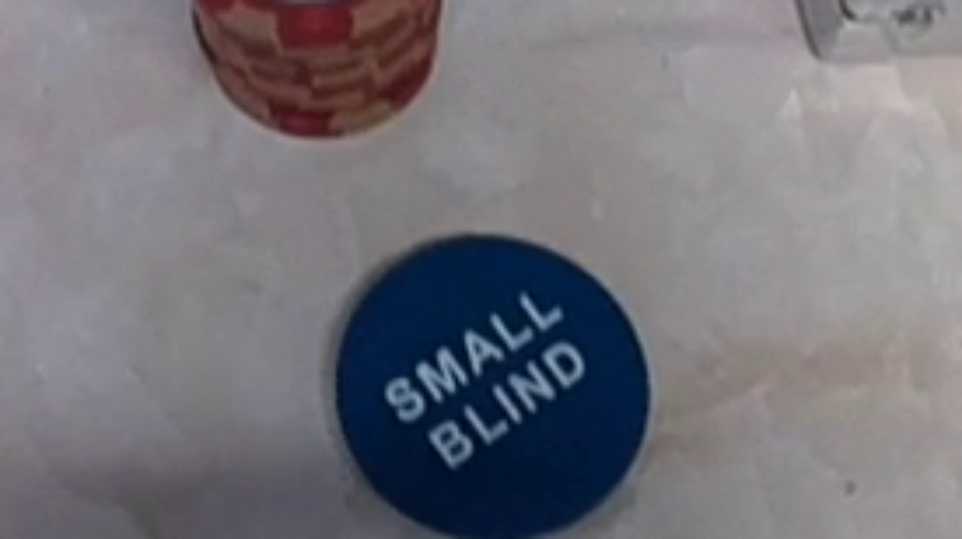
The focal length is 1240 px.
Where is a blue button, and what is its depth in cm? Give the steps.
Location: (494, 383)
Opposite edges: (337, 388), (648, 388)
Apparent span = 648 - 337 = 311 px
True span ≈ 4.9 cm
Distance = focal length × true span / apparent span = 1240 × 4.9 / 311 = 19.5 cm
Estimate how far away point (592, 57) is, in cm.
21.7
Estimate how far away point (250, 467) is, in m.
0.181
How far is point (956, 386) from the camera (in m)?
0.212
